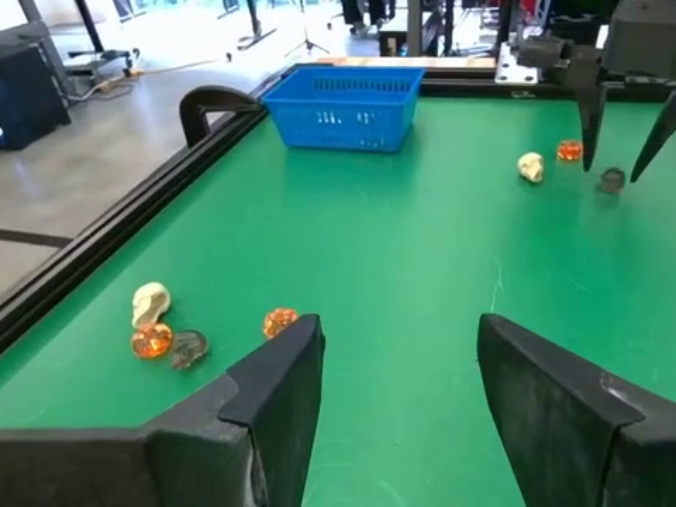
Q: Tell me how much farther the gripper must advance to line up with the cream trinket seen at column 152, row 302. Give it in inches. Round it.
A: Approx. 7 in.
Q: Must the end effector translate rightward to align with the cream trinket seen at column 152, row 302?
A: No.
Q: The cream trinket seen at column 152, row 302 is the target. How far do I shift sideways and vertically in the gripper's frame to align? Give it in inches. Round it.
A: Left by 6 in, down by 3 in.
